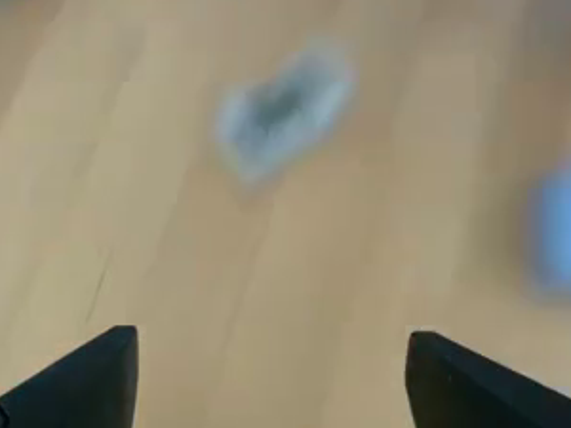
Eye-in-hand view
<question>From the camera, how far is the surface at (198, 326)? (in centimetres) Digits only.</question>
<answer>27.5</answer>
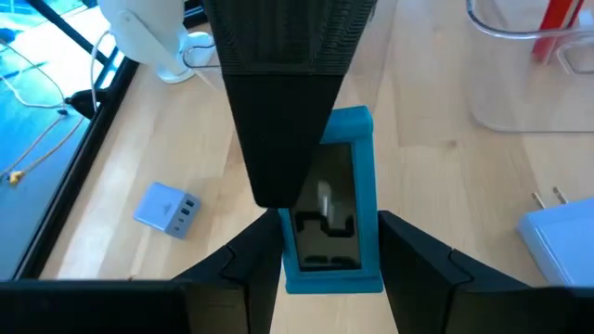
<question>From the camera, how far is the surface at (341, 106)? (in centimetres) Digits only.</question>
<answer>32.1</answer>
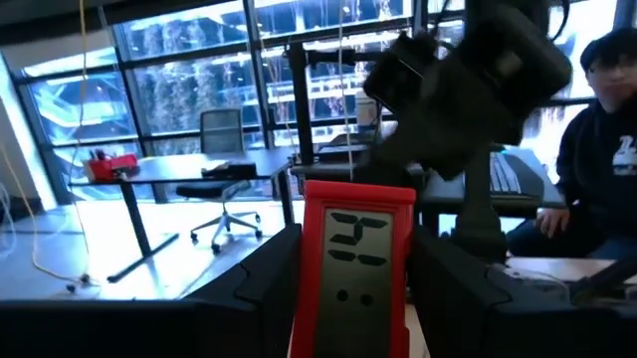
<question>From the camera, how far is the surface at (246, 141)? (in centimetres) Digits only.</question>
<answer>355.1</answer>
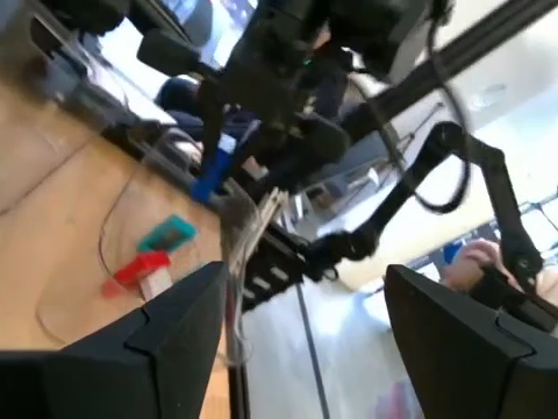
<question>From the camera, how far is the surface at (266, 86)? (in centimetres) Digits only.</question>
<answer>25.4</answer>
